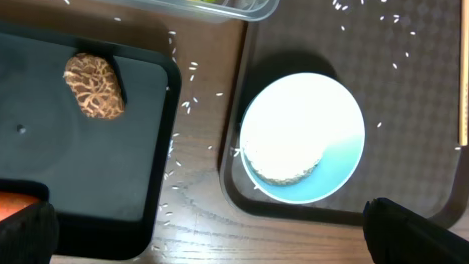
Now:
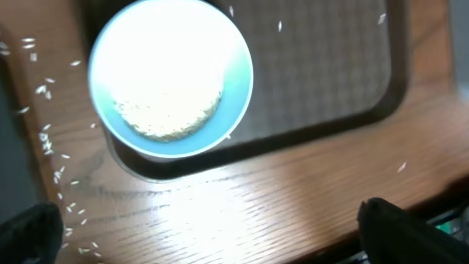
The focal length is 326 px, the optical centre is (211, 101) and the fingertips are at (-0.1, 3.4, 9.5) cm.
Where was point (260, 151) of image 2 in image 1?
[326, 220]
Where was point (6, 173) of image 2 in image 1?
[131, 159]
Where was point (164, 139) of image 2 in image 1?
[269, 181]
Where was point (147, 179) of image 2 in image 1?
[235, 207]
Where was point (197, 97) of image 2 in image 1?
[301, 157]
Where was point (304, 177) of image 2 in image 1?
[350, 257]
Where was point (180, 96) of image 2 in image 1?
[290, 151]
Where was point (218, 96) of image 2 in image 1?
[315, 162]
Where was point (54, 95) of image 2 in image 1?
[192, 112]
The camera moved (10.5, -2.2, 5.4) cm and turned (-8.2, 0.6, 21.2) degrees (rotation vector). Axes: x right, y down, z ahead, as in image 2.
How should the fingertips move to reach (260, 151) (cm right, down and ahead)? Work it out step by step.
Same point in image 1: (326, 220)
Lens distortion: small
With the camera's turn undone = (326, 220) rotated by (8.2, -0.6, -21.2) degrees = (344, 124)
Parallax in x = 344 − 260 = 84 px
Pixels from centre = 344 − 211 = 133 px
Depth = (focal length × move right − pixels from centre × move ahead) ÷ parallax = (326 × 10.5 − 133 × 5.4) ÷ 84 = (3423 − 718.2) ÷ 84 = 2704.8 ÷ 84 = 32.2 cm
Right of the camera = (x − centre x) × depth ÷ focal length = (260 − 211) × 32.2 ÷ 326 = 4.8 cm
Down from the camera = (y − centre y) × depth ÷ focal length = (151 − 101) × 32.2 ÷ 326 = 4.9 cm
From the fingertips = (right, down, depth) − fingertips = (4.8, 4.9, 32.2) − (-0.1, 3.4, 9.5) = (4.9, 1.5, 22.7) cm
Between the fingers? no
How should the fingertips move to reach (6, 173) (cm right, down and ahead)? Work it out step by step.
Same point in image 1: (131, 159)
Lens distortion: small
With the camera's turn undone = (131, 159) rotated by (8.2, -0.6, -21.2) degrees = (147, 138)
Parallax in x = 147 − 6 = 141 px
Pixels from centre = 147 − 211 = -64 px
Depth = (focal length × move right − pixels from centre × move ahead) ÷ parallax = (326 × 10.5 − (-64) × 5.4) ÷ 141 = (3423 − (-345.6)) ÷ 141 = 3768.6 ÷ 141 = 26.7 cm
Right of the camera ≈ -17.0 cm
Down from the camera ≈ 6.0 cm
From the fingertips = (right, down, depth) − fingertips = (-17.0, 6.0, 26.7) − (-0.1, 3.4, 9.5) = (-16.9, 2.6, 17.2) cm
Between the fingers? no
